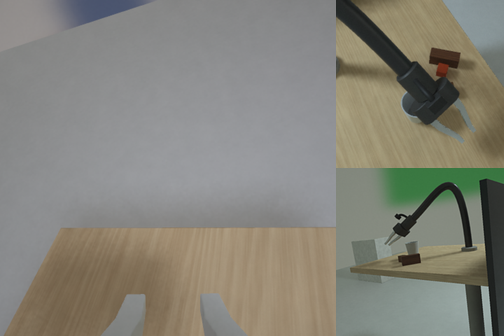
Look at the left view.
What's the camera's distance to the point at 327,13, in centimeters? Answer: about 216cm
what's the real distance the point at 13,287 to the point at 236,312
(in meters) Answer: about 1.37m
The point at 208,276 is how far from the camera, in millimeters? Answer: about 254mm
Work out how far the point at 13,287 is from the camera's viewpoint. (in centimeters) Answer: about 131cm
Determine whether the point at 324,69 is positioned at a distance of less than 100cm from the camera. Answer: no
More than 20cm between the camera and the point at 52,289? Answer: yes
